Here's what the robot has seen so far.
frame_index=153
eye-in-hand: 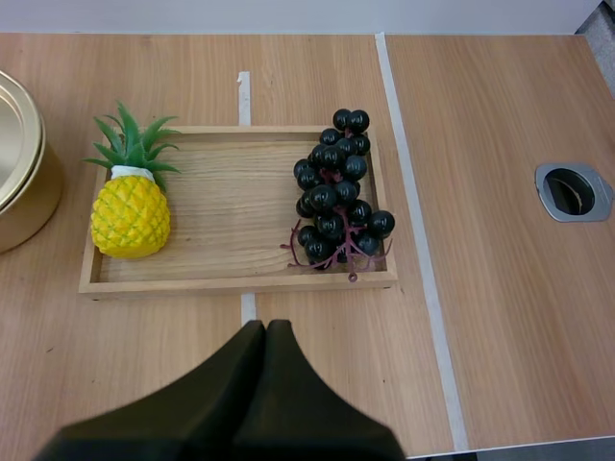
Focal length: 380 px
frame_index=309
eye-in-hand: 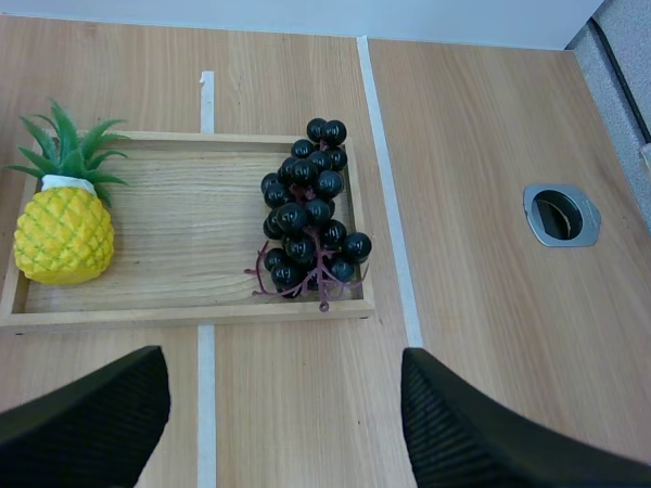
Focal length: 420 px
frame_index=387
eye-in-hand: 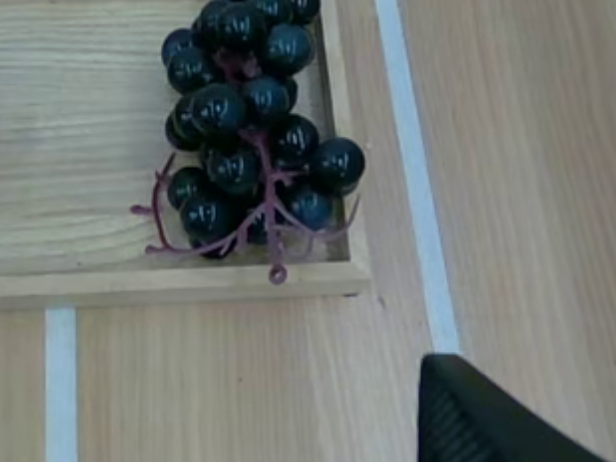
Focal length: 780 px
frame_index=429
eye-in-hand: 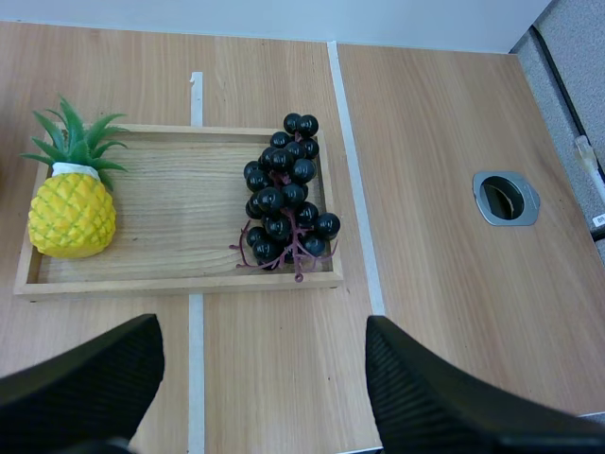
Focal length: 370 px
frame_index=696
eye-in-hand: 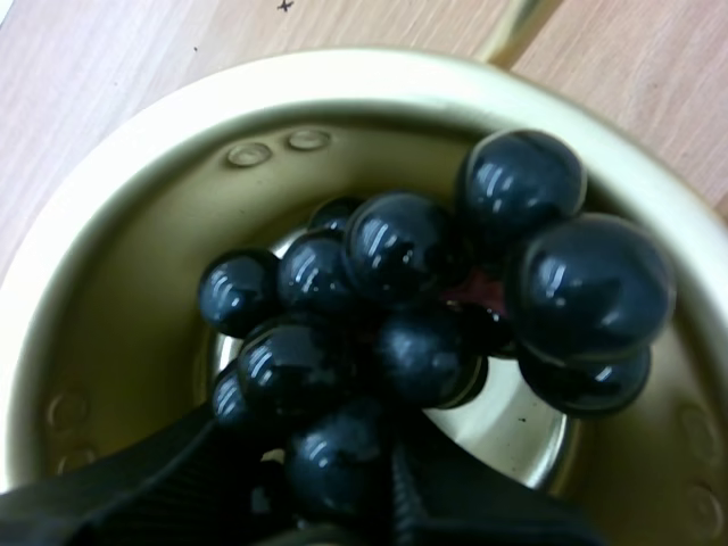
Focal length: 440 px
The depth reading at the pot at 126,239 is 10.0 cm.
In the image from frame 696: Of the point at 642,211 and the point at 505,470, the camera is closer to the point at 642,211.
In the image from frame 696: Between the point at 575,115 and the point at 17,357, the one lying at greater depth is the point at 17,357.
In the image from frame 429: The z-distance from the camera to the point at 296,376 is 31.2 cm.
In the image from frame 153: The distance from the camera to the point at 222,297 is 32.7 cm.
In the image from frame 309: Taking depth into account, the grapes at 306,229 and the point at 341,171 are 9.8 cm apart.
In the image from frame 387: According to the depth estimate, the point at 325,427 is 33.1 cm from the camera.
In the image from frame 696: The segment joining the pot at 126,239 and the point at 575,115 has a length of 9.6 cm.
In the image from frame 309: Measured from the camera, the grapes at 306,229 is 30.6 cm away.
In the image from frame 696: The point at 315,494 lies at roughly 7.8 cm from the camera.
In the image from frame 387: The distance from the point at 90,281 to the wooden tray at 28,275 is 2.4 cm.
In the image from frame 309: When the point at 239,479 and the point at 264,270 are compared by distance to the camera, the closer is the point at 239,479.
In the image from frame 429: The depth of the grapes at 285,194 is 30.2 cm.
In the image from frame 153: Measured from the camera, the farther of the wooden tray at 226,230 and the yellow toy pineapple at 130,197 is the wooden tray.
